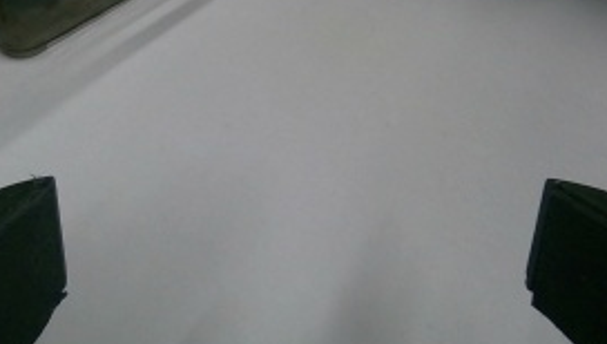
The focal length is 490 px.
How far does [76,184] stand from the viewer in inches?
6.38

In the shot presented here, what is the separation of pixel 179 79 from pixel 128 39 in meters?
0.038

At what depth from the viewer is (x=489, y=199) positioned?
197mm

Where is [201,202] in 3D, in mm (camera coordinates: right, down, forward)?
(-36, 11, 168)

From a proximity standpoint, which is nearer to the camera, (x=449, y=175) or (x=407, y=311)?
(x=407, y=311)

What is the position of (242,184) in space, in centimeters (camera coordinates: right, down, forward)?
(-2.3, 0.4, 17.7)

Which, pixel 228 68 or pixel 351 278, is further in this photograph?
pixel 228 68

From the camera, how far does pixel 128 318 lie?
135mm

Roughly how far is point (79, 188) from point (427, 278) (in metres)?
0.122

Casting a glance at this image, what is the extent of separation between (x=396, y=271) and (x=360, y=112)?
0.079 m

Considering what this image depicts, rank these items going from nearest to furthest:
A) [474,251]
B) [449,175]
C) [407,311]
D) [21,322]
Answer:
[21,322] → [407,311] → [474,251] → [449,175]

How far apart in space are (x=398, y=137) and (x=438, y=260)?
6.0cm

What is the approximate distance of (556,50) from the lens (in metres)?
0.290

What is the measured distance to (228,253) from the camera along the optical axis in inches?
6.17

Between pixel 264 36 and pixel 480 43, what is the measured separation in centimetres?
12.3

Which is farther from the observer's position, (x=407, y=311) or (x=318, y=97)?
(x=318, y=97)

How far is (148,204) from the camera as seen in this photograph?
163 mm

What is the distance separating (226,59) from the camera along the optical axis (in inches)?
8.89

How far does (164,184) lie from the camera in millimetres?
170

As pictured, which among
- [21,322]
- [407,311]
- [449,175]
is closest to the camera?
[21,322]

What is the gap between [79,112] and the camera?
0.604ft

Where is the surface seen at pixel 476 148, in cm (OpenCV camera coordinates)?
(7.3, -1.0, 21.6)

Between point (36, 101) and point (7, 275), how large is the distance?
5.61 inches
